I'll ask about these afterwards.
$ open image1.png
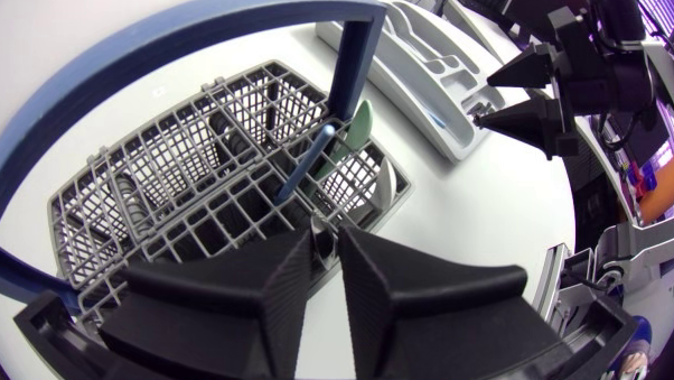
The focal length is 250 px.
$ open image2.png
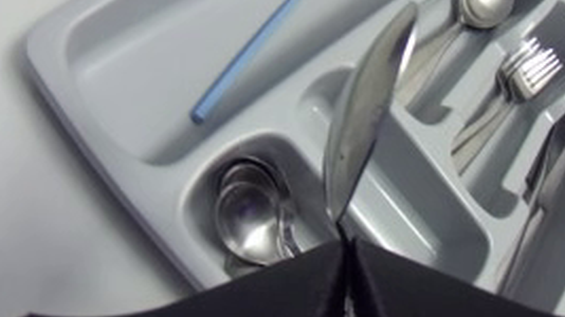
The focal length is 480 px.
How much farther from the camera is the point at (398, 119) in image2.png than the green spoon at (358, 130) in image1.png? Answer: 7.3cm
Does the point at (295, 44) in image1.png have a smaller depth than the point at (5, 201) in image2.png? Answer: nope
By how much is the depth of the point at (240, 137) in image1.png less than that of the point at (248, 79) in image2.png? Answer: 10.0cm
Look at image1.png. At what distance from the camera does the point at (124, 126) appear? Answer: 24.0cm
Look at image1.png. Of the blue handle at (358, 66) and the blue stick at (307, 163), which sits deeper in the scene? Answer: the blue handle
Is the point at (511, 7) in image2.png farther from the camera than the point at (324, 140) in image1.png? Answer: yep
